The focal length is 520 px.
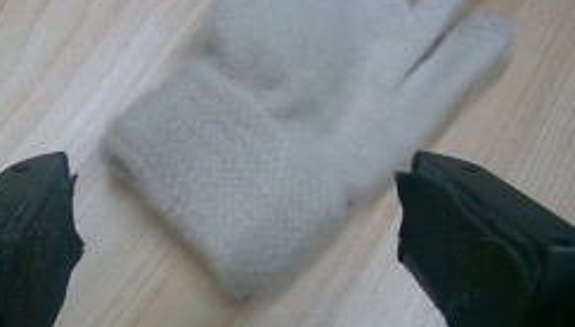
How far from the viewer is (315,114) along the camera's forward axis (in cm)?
18.7

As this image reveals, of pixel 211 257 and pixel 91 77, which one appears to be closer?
pixel 211 257

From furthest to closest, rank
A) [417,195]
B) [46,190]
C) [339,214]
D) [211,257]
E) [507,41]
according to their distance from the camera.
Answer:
[507,41], [339,214], [211,257], [417,195], [46,190]

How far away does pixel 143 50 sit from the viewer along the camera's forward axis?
20.2cm

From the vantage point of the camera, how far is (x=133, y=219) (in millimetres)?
172

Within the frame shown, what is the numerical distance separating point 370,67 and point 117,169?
104 millimetres

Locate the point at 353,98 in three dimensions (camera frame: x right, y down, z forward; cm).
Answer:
(2.4, -2.4, 20.0)

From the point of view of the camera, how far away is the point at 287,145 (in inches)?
6.99

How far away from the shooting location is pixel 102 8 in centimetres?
20.7

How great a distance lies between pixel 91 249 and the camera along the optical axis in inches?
6.44

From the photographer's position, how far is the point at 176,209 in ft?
0.53

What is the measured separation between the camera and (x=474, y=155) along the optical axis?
21.5 centimetres

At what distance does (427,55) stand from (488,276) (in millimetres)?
152

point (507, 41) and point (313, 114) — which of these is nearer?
point (313, 114)

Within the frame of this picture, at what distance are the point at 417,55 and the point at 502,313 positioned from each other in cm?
15.2

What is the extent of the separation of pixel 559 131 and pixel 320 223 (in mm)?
118

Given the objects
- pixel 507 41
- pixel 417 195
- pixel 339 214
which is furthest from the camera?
pixel 507 41

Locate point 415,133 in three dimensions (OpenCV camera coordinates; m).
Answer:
(0.048, -0.011, 0.208)

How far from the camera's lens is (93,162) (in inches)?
6.97

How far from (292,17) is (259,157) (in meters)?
0.05

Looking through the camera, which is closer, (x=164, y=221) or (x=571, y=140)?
(x=164, y=221)

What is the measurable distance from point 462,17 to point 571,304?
186mm

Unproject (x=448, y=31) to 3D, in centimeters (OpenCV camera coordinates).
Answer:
(6.6, -5.5, 23.3)
